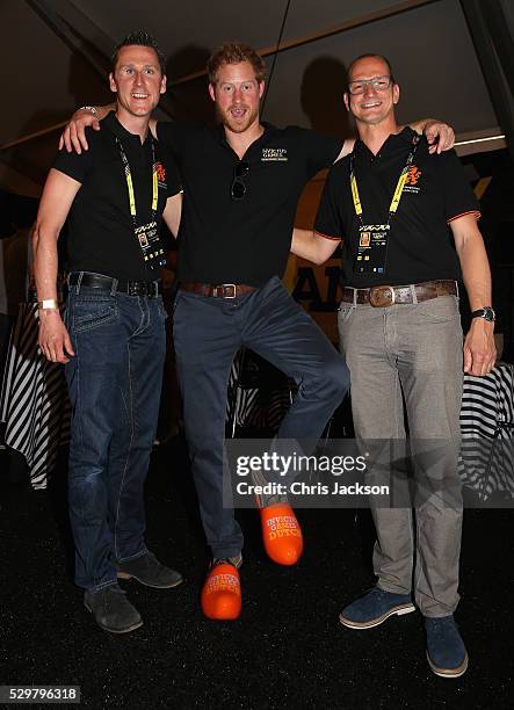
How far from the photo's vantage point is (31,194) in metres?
9.52

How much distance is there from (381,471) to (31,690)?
124 centimetres

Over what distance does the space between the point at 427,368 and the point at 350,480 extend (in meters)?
2.18

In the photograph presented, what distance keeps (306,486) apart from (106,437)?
77.5 inches

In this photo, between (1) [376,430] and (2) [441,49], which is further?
(2) [441,49]

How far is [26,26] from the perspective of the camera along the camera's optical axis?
6.75 metres

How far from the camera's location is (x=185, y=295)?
2.15 meters

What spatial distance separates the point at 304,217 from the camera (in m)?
8.70

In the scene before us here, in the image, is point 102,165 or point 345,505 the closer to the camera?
point 102,165

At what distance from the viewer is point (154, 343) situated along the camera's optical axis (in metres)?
2.23

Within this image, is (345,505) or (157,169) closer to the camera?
(157,169)

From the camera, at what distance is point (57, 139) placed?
28.5 ft

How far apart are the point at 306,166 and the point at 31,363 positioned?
7.44ft

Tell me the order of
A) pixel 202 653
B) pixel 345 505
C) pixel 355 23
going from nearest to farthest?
pixel 202 653
pixel 345 505
pixel 355 23

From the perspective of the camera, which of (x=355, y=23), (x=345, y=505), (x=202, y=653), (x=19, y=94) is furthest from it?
(x=19, y=94)

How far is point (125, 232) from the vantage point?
2.13 meters

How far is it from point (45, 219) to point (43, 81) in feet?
22.0

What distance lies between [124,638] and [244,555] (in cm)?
85

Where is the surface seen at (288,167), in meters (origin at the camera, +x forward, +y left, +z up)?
(2.20, -0.11, 0.68)

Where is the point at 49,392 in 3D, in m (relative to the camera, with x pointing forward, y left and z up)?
(3.67, 1.27, -0.23)

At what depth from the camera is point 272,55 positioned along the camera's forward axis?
265 inches

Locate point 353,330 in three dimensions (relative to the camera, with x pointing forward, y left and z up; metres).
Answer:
(2.04, -0.33, 0.08)

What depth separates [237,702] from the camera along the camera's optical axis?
1.66 m
